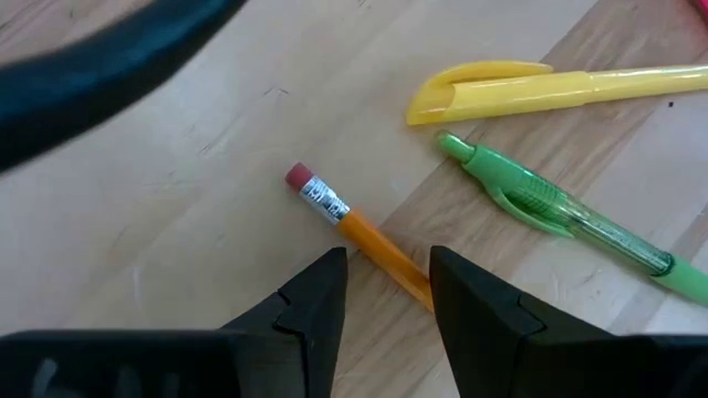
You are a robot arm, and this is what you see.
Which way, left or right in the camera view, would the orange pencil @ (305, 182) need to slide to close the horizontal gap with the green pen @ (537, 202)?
Right.

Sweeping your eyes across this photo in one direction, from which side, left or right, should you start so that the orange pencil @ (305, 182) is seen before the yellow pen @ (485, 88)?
Left.

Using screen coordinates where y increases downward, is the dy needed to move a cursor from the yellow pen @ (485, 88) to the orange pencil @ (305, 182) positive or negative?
Positive.

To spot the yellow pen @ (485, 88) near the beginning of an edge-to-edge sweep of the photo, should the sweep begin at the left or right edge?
Right.

